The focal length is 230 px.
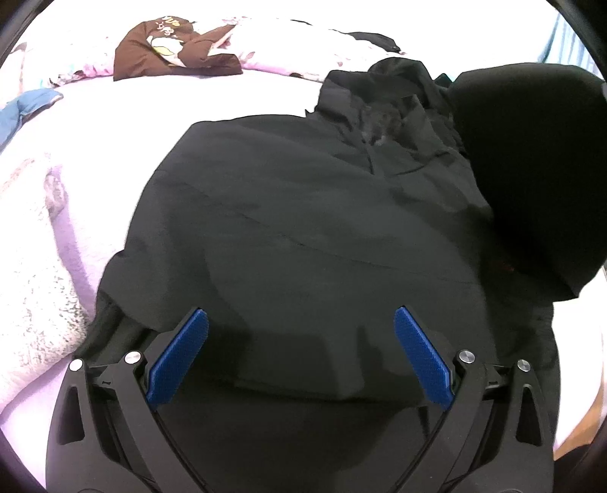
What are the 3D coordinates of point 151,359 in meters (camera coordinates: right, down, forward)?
(-0.054, 0.041, 0.066)

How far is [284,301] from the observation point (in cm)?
15.2

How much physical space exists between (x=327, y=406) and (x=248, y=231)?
0.136 metres

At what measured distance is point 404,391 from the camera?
0.125 meters

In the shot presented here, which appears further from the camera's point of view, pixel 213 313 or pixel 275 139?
pixel 275 139

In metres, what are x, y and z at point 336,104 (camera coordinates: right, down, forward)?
(0.051, -0.200, 0.280)

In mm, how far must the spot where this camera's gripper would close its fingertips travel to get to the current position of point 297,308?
20

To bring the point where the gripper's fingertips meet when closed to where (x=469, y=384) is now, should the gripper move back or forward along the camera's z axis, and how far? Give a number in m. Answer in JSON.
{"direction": "back", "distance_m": 0.081}

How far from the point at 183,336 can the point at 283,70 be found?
0.697m

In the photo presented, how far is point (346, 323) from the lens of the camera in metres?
0.151

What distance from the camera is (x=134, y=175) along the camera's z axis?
0.683ft

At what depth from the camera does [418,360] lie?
83 mm

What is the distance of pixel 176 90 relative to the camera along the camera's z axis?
0.378 meters

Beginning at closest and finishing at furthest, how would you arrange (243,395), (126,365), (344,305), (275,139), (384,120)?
1. (126,365)
2. (243,395)
3. (344,305)
4. (275,139)
5. (384,120)

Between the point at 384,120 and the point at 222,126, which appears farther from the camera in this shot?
the point at 384,120

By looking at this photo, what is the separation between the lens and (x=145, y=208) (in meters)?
0.154

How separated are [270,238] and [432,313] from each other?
0.476 ft

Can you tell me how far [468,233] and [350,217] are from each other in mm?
161

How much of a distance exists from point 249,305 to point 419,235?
0.178 meters

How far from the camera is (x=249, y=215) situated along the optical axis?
0.185m

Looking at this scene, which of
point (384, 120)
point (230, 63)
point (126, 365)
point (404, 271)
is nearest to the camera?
point (126, 365)

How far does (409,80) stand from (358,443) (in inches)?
27.85

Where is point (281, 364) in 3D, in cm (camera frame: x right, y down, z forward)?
(-1.1, 7.0, 12.8)

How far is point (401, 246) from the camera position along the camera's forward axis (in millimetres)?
203

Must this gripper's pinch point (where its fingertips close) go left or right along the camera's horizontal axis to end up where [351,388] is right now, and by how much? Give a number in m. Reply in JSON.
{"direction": "right", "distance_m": 0.033}

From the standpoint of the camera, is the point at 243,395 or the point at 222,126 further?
the point at 222,126

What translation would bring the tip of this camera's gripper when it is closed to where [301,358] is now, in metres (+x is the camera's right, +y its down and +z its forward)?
(0.001, 0.033, 0.002)
